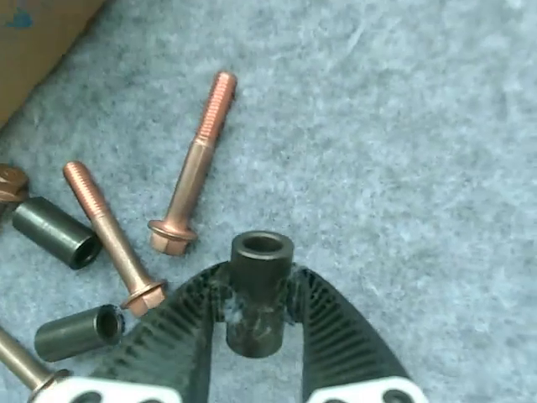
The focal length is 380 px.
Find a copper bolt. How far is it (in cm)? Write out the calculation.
Location: (172, 235)
Endpoints: (163, 252), (233, 96)
Size in the image = sqrt((233 - 163)^2 + (252 - 96)^2) = 171 px
Actual size: about 6.9 cm
Distance from the camera = focal length * actual size / size in the image = 380 * 6.9 / 171 = 15.3 cm
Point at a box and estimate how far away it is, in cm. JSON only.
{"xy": [39, 29], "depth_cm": 15.2}
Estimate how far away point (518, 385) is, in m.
0.14
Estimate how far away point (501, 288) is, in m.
0.14
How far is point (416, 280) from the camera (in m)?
0.14
